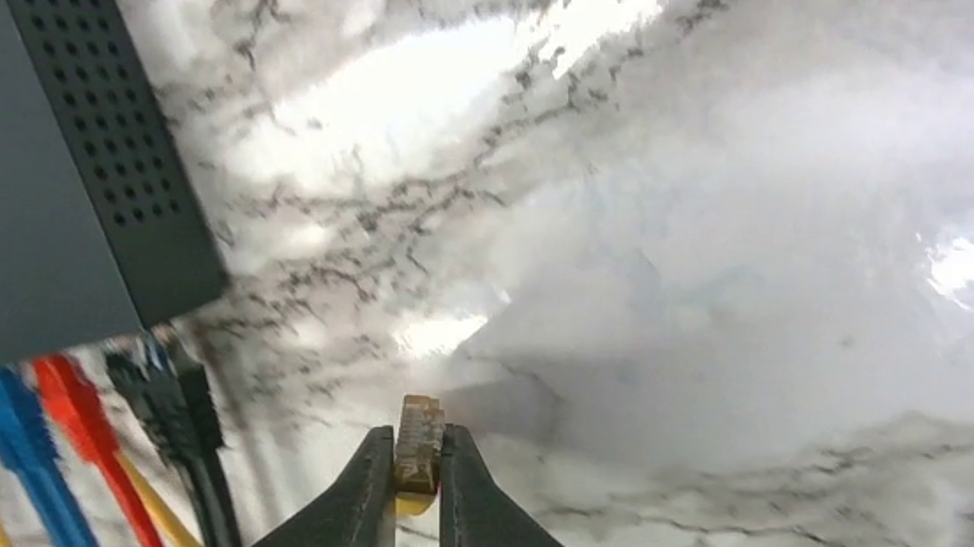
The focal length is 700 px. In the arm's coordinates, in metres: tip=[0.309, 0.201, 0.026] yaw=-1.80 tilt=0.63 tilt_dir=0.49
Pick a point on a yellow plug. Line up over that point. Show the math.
Yellow plug: pixel (419, 424)
Going straight down, the gripper lands at: (422, 443)
Gap right in the picture: about 0.000 m
Gap up in the picture: about 0.004 m
Picture right, in the arm's axes = (cos(yaw), sin(yaw)) = (cos(-1.80), sin(-1.80)) = (-0.227, -0.974)
Picture up, in the arm's axes = (-sin(yaw), cos(yaw)) = (0.974, -0.227)
Move = gap right * picture right + gap up * picture up = 0.000 * (-0.227, -0.974) + 0.004 * (0.974, -0.227) = (0.004, -0.001) m
Target = tip + move = (0.309, 0.201) + (0.004, -0.001) = (0.313, 0.200) m
Distance to move = sqrt(0.004^2 + (-0.001)^2) = 0.004 m
Lined up before the move (within 0.02 m)? 0.004 < 0.02, so yes
